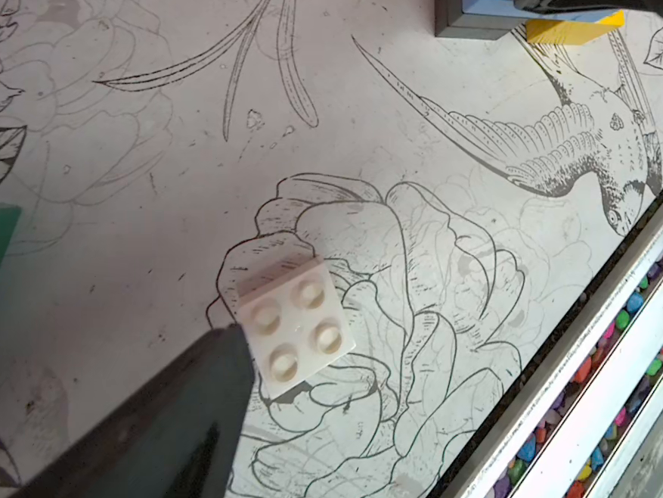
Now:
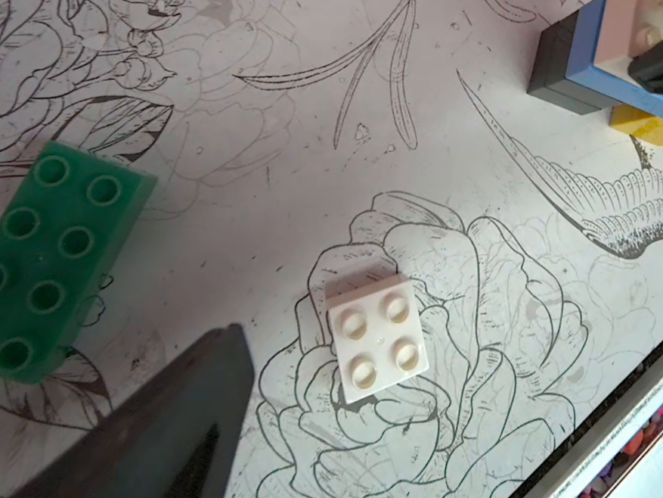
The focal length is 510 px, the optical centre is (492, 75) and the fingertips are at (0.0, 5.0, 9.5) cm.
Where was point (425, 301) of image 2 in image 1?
[349, 279]
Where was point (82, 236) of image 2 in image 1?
out of view
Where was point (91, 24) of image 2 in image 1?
out of view
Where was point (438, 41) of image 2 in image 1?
[327, 8]
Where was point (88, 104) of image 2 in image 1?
out of view
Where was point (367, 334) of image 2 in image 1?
[282, 326]
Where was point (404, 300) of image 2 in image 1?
[318, 284]
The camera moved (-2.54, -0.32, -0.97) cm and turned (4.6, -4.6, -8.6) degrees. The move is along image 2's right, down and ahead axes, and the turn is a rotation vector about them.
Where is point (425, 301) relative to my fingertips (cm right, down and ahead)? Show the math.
Match in image 1: (349, 279)
Lens distortion: small
Corrected for the turn = (349, 279) rotated by (-4.6, 4.6, 8.6) degrees = (356, 302)
Parallax in x = 356 - 425 = -69 px
Pixels from centre = 356 - 492 = -136 px
Depth = (focal length * move right - pixels from centre * move ahead) / parallax = (510 * (-2.54) - (-136) * (-0.97)) / (-69) = (-1295.4 - 131.92) / (-69) = -1427.32 / (-69) = 20.7 cm
Right of the camera ~ -2.7 cm
Down from the camera ~ 8.6 cm
Offset = (right, down, depth) - fingertips = (-2.7, 8.6, 20.7) - (0.0, 5.0, 9.5) = (-2.7, 3.6, 11.2) cm
Between the fingers? no
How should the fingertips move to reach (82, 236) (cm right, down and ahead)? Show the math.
Match in image 1: out of view, so can't triangulate
Depth ~ 16.3 cm
Right of the camera ~ -13.1 cm
Down from the camera ~ 4.8 cm
Offset = (right, down, depth) - fingertips = (-13.1, 4.8, 16.3) - (0.0, 5.0, 9.5) = (-13.1, -0.2, 6.8) cm
Between the fingers? no
